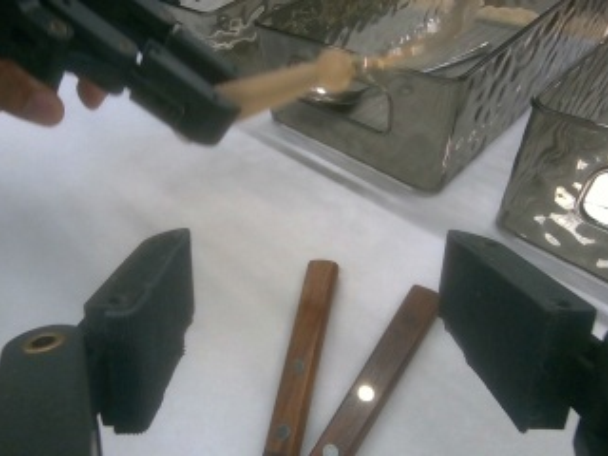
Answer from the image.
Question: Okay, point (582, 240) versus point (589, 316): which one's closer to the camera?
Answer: point (589, 316)

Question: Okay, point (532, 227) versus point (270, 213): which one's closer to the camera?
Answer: point (532, 227)

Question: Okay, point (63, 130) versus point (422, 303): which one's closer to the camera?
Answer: point (422, 303)

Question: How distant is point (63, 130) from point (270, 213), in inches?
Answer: 8.9 in

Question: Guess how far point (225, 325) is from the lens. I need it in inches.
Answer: 8.1 in

